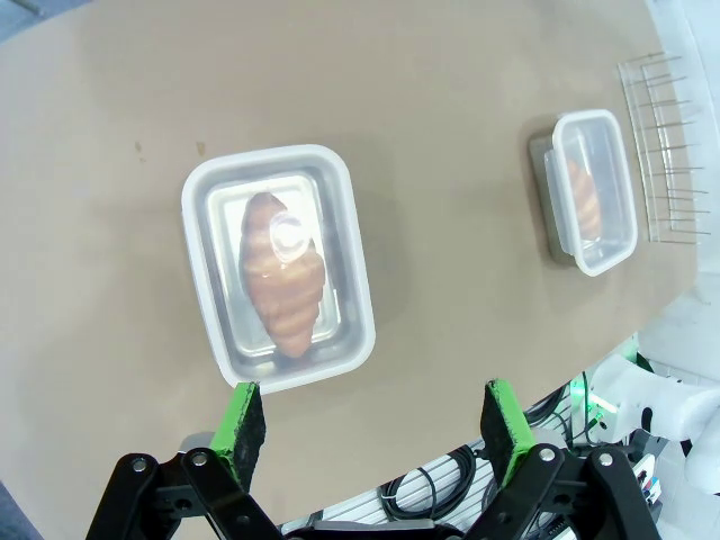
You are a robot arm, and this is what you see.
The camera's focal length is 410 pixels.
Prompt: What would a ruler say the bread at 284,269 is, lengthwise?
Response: 13.4 centimeters.

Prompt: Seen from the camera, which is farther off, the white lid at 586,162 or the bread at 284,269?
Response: The white lid.

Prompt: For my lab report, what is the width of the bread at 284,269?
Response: 7.3 centimeters.

